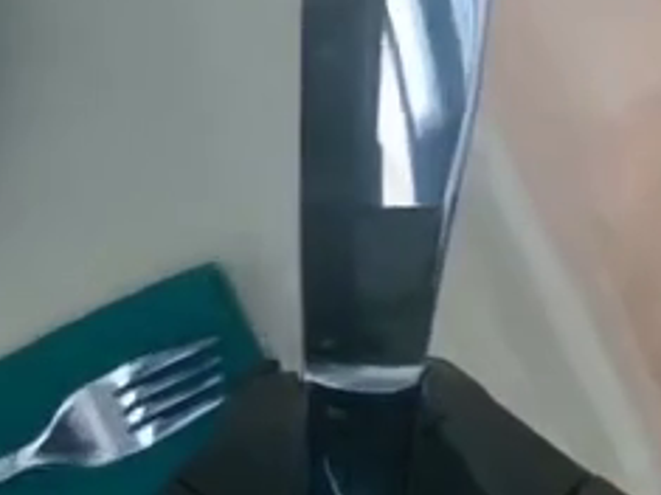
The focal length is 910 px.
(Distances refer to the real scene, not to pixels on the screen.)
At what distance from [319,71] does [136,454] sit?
0.21 metres

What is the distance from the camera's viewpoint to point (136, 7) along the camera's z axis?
287 millimetres

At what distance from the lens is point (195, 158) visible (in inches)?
11.19

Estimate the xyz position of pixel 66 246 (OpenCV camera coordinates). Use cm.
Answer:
(-8.5, 0.0, 28.6)

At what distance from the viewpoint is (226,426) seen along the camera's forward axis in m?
0.08

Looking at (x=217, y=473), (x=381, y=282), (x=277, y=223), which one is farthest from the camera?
(x=277, y=223)

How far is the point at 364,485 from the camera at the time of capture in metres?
0.10

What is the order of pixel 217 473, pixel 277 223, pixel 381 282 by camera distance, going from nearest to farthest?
pixel 217 473
pixel 381 282
pixel 277 223

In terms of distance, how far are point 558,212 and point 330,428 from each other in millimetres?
192

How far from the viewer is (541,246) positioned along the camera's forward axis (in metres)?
0.25

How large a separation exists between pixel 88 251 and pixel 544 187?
0.467 feet

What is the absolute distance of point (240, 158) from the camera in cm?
28.3

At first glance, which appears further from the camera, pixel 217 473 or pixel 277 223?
pixel 277 223

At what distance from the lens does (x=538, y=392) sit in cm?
27.1

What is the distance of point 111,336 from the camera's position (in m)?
0.28

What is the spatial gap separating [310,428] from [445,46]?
1.67 inches

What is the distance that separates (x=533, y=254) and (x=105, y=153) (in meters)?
0.14

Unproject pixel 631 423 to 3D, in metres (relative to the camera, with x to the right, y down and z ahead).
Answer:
(0.080, 0.047, 0.250)

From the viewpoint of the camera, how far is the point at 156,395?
0.908 ft

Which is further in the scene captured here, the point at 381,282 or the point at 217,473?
the point at 381,282

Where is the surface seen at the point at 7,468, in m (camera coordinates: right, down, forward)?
(-0.103, 0.070, 0.280)
